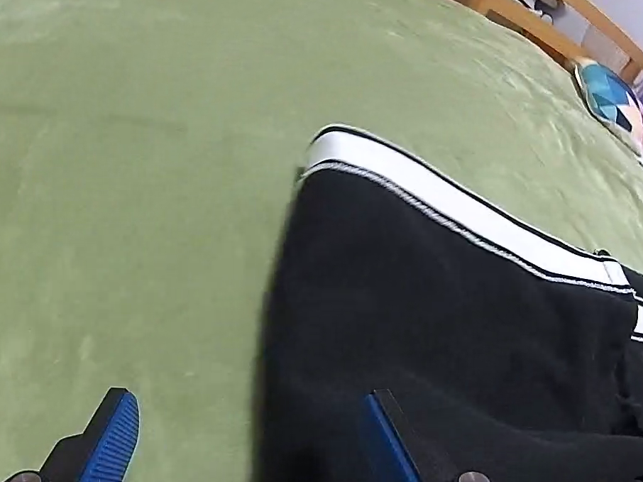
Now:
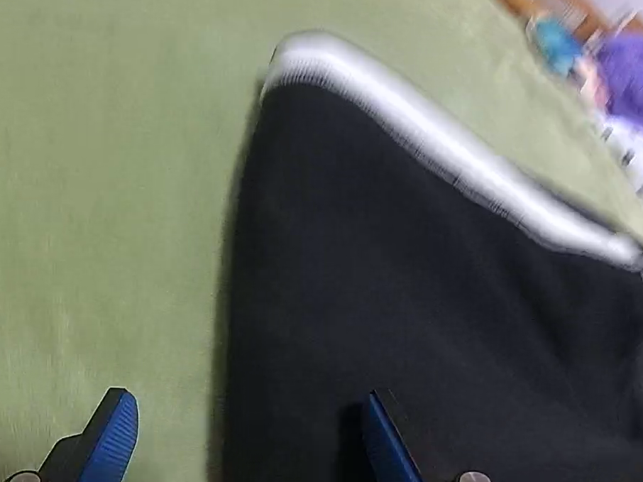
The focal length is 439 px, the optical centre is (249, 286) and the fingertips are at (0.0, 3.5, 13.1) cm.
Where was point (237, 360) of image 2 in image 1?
[270, 405]
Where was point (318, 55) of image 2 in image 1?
[347, 145]
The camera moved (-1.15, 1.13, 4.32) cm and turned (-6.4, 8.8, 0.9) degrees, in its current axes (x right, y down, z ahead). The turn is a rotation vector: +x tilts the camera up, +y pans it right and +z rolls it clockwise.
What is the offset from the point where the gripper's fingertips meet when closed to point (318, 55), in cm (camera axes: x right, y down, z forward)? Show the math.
Same point in image 1: (347, 145)
Lens distortion: too large to triangulate
Depth by eye ≈ 22.2 cm
Right of the camera ≈ 3.9 cm
Down from the camera ≈ -13.1 cm
From the fingertips = (right, down, depth) − fingertips = (3.9, -13.1, 22.2) − (0.0, 3.5, 13.1) = (3.9, -16.6, 9.1) cm
Would the fingertips close on that exact spot? no
